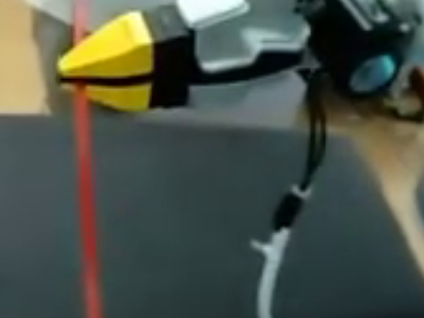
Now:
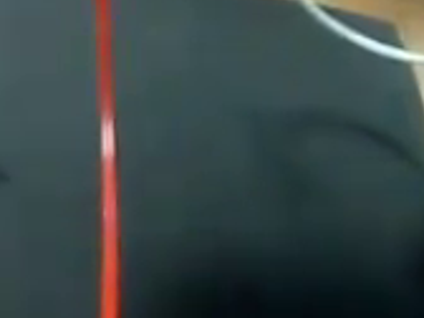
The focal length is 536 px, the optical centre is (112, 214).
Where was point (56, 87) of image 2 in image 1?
[47, 208]
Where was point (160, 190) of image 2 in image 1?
[147, 290]
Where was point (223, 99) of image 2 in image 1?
[199, 212]
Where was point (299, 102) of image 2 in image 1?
[269, 208]
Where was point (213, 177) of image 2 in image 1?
[196, 277]
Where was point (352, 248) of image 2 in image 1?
out of view
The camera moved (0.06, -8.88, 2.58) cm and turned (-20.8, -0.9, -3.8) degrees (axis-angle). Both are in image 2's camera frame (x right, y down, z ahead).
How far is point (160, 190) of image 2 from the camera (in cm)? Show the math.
In image 1: (147, 290)
Lens distortion: small
Corrected for the turn = (147, 290) rotated by (20.8, 0.9, 3.8) degrees = (158, 96)
Shift in y = 96 - 190 = -94 px
Pixels from centre = 96 - 214 = -118 px
Depth = (focal length * move down - pixels from centre * move ahead) / shift = (536 * (-8.88) - (-118) * 2.58) / (-94) = (-4759.68 - (-304.44)) / (-94) = -4455.24 / (-94) = 47.4 cm
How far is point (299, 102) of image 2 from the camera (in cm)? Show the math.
In image 1: (269, 208)
Lens distortion: too large to triangulate
Depth: about 53.6 cm
